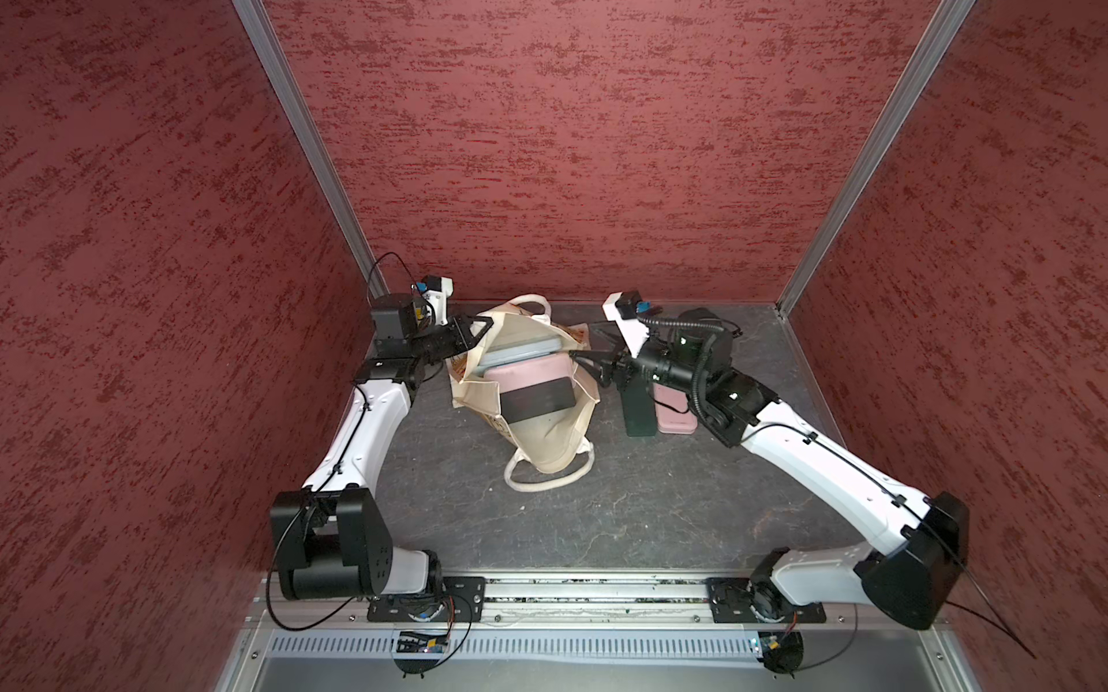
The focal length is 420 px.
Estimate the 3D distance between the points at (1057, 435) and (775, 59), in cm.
74.3
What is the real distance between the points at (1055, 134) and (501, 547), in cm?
108.6
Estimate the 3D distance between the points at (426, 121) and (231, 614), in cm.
97.0
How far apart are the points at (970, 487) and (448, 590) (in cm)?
91.7
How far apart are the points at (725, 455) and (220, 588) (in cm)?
97.3
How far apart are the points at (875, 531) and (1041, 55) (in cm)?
72.7
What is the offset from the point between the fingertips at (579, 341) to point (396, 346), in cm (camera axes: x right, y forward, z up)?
-27.7, -4.6, -0.7
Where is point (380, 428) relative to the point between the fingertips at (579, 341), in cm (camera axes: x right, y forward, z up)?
-25.0, -16.2, -10.7
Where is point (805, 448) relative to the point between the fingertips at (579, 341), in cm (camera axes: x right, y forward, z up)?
25.3, -20.0, -12.3
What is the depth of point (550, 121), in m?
0.855
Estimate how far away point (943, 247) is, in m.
0.750
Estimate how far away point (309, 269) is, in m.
0.905
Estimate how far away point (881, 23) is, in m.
0.741
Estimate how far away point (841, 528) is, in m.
0.843
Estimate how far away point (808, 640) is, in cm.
73.1
